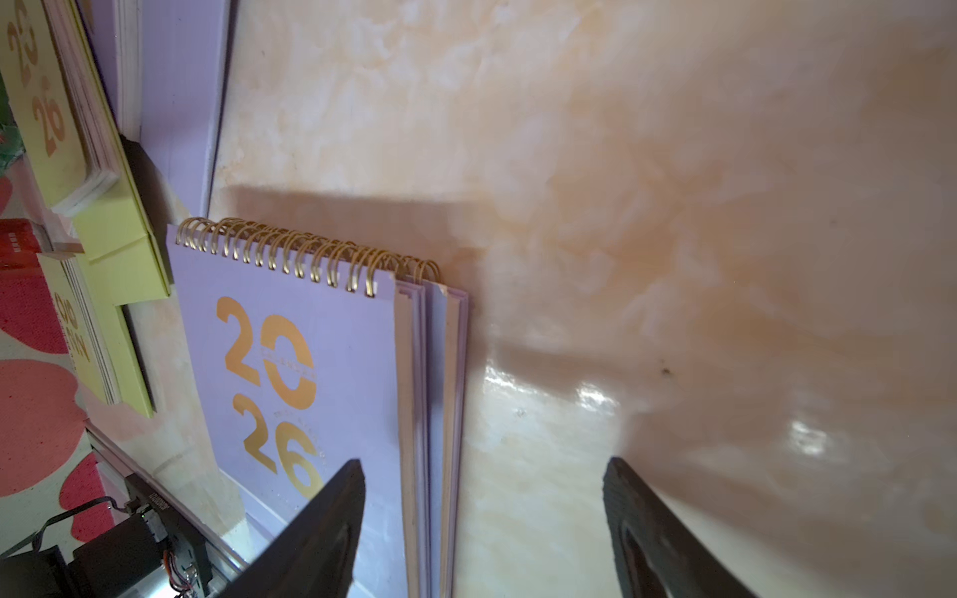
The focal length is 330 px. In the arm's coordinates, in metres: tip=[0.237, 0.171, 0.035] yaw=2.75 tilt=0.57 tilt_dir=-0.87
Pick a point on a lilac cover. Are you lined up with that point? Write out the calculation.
Lilac cover: at (344, 322)
Spot straight below the gripper: (519, 429)
Gap right in the picture ~ -0.049 m
Gap up in the picture ~ 0.036 m
Picture right, in the arm's axes = (cos(yaw), sin(yaw)) = (cos(2.75), sin(2.75)) = (-0.924, 0.382)
Picture up, in the arm's axes = (-sin(yaw), cos(yaw)) = (-0.382, -0.924)
Move = gap right * picture right + gap up * picture up = -0.049 * (-0.924, 0.382) + 0.036 * (-0.382, -0.924) = (0.032, -0.052) m
New position = tip + move = (0.237, 0.171) + (0.032, -0.052) = (0.269, 0.119) m
Length of the move = sqrt(0.032**2 + (-0.052)**2) = 0.061 m
Lined up (within 0.02 m)? 0.061 >= 0.02, so no
